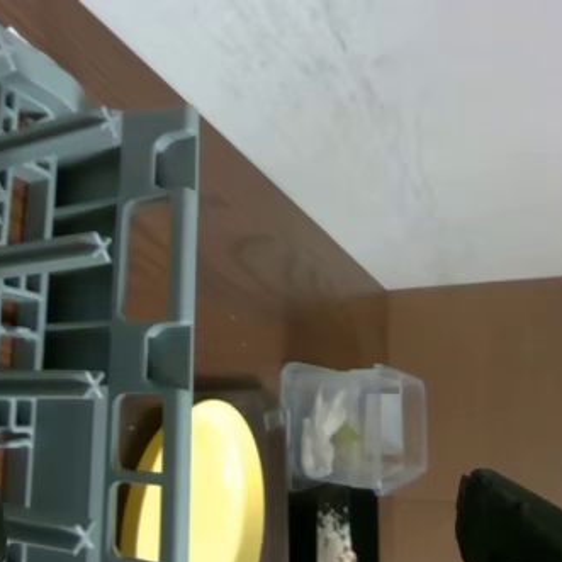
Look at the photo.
Report the distance the plate at (226, 467) lies ahead of the fingertips along the gripper's heading. In centimetres, please. Format: JSON -> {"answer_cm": 29.3}
